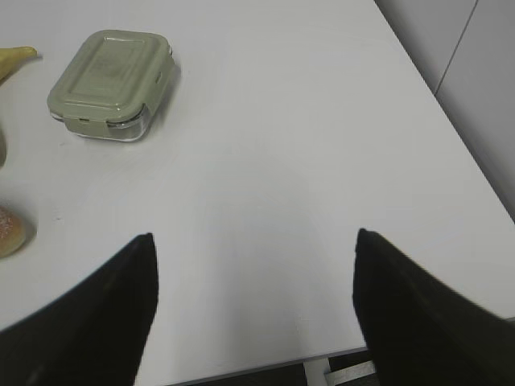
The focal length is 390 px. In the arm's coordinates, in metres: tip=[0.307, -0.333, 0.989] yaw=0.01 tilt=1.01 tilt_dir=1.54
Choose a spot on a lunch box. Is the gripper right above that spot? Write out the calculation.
Lunch box: pixel (113, 83)
Where the gripper would land: (232, 369)
Error right in the image ≈ -0.128 m
Error up in the image ≈ 0.264 m
Image right, in the arm's axes = (cos(yaw), sin(yaw)) = (cos(0.01), sin(0.01)) = (1.000, 0.010)
Image up, in the arm's axes = (-sin(yaw), cos(yaw)) = (-0.010, 1.000)
Move = error right × image right + error up × image up = -0.128 × (1.000, 0.010) + 0.264 × (-0.010, 1.000) = (-0.131, 0.263) m
New position = tip + move = (0.307, -0.333) + (-0.131, 0.263) = (0.176, -0.070) m
Distance to move = √((-0.131)² + 0.263²) = 0.294 m
Lined up (within 0.02 m)? 0.294 ≥ 0.02, so no
